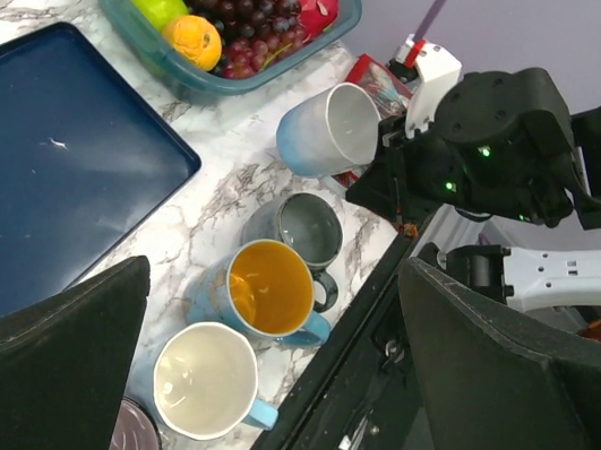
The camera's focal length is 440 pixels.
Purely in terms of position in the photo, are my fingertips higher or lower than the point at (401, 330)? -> Higher.
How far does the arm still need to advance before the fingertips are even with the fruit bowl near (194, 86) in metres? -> Approx. 0.309 metres.
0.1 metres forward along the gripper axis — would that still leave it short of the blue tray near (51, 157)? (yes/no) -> Yes.
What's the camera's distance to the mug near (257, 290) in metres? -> Approx. 0.452 metres.
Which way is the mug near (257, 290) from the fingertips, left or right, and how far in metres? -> 0.028 metres left.
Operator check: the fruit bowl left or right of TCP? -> Left.
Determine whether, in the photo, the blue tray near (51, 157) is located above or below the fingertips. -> Above.
